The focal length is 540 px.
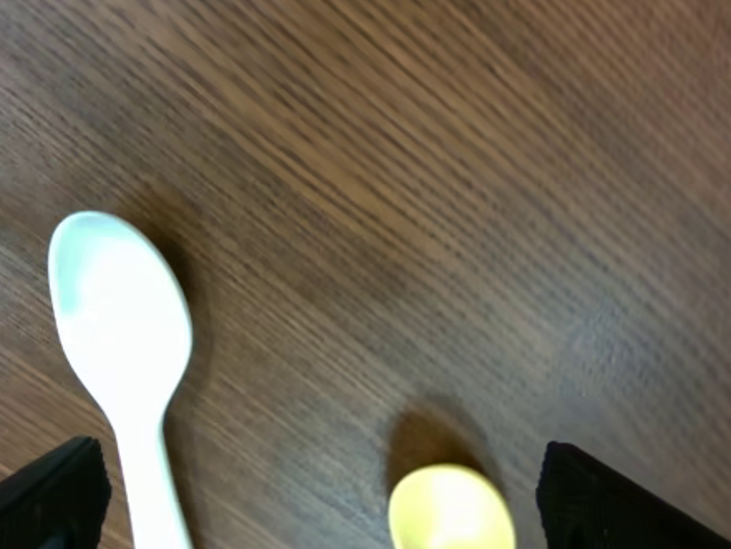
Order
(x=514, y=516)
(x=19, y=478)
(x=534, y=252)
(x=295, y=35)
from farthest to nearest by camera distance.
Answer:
(x=514, y=516)
(x=534, y=252)
(x=295, y=35)
(x=19, y=478)

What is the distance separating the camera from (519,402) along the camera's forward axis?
152 millimetres

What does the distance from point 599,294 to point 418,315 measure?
0.152ft

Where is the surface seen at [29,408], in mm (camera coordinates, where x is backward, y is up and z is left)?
(-143, -38, 94)

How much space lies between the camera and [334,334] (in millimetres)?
141

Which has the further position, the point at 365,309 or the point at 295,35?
the point at 365,309

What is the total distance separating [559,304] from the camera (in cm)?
14.2

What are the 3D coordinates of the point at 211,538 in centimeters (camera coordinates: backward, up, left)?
(-16.2, -8.1, 4.8)

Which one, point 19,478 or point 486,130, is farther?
point 486,130

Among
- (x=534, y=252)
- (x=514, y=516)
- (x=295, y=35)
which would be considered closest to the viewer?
(x=295, y=35)

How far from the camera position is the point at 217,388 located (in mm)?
144

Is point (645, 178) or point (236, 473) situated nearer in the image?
point (645, 178)

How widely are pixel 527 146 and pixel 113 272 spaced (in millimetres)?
100

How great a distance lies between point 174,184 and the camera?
4.91 inches

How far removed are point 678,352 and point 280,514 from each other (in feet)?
0.40

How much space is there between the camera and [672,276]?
0.466 ft

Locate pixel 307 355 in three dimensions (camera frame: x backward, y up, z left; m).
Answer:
(-0.142, -0.022, 0.016)

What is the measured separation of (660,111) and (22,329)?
6.54 inches

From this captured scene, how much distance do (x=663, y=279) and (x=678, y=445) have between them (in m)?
0.05

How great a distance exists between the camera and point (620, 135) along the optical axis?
0.13m

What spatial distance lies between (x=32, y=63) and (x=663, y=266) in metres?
0.16

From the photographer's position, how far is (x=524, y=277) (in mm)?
139

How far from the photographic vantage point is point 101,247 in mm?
117
